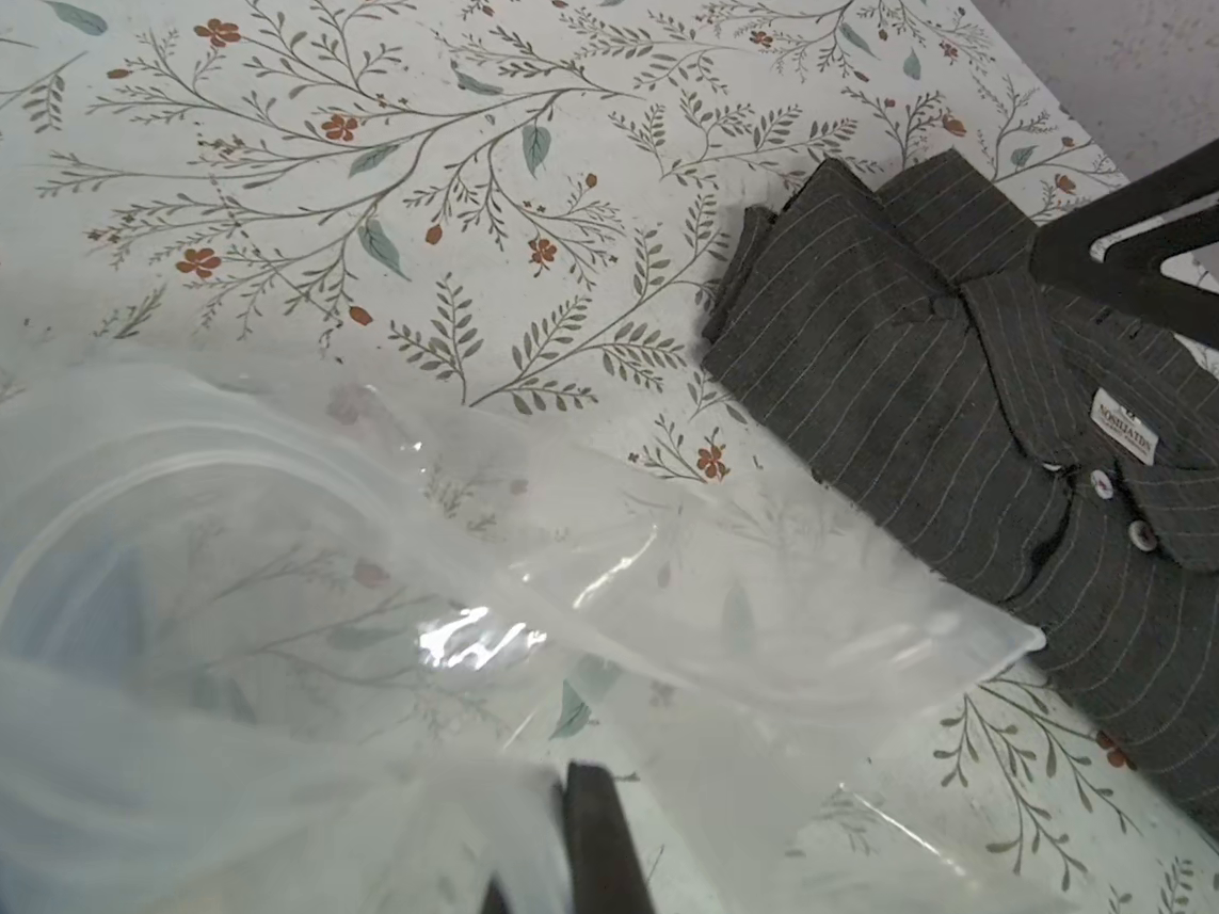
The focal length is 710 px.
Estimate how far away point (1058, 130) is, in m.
0.43
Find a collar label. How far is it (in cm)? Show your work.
Position in the image: (1118, 422)
Edges: (1092, 402), (1154, 452)
Span in pixels = sqrt((1154 - 1092)^2 + (452 - 402)^2) = 80 px
Actual span: about 3.5 cm
Depth = focal length * actual span / span in pixels = 710 * 3.5 / 80 = 31.1 cm
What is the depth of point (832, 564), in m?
0.27
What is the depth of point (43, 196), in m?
0.27
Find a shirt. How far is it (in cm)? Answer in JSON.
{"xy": [1189, 556], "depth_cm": 29.5}
